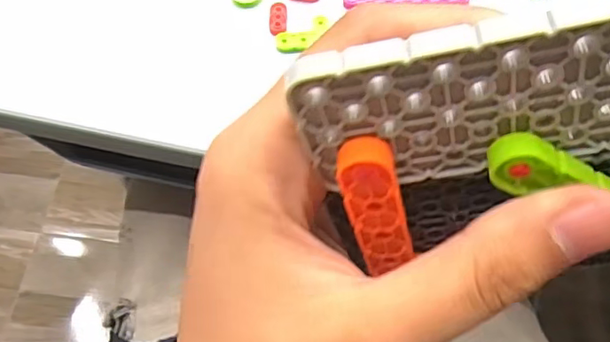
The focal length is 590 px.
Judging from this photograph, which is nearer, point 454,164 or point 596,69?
point 596,69

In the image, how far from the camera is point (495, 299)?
0.118 metres

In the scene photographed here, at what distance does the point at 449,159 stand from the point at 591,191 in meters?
0.031

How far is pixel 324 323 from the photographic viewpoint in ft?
0.412

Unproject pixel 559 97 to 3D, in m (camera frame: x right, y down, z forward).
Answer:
(0.051, -0.015, 0.116)

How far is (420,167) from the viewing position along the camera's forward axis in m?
0.134

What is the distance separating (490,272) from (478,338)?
347 millimetres

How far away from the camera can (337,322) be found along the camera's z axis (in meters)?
0.124

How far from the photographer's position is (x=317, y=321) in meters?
0.126

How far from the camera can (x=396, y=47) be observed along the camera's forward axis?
0.361 ft

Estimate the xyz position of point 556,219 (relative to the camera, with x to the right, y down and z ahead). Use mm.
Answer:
(49, 10, 114)

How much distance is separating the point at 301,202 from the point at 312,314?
25mm

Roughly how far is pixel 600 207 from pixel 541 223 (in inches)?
0.44

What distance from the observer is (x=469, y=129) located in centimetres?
12.4

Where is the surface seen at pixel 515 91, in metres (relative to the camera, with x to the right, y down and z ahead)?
(0.042, -0.016, 0.115)

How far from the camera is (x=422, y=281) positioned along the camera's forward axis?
122 mm

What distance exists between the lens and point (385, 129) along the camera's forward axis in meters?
0.125
